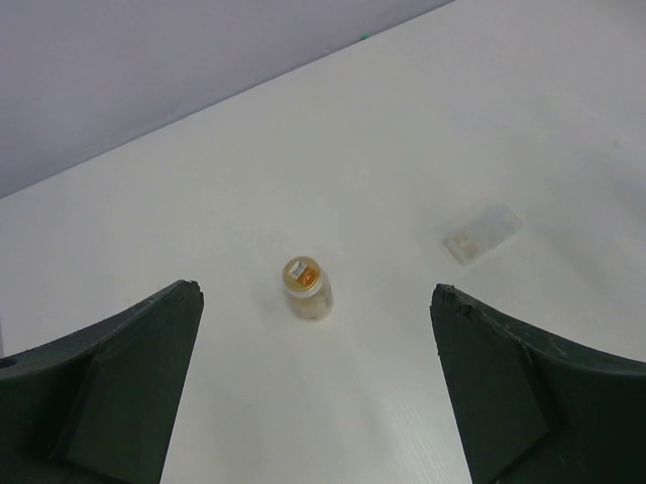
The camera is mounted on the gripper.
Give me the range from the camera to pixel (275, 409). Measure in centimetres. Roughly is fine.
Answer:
43 cm.
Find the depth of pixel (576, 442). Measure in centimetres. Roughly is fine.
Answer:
That's 7 cm.
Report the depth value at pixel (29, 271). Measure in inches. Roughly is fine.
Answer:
Its depth is about 21 in.
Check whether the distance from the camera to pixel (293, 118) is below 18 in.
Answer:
no
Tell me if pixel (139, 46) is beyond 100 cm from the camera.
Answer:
no
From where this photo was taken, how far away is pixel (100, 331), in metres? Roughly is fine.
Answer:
It's about 0.09 m away.
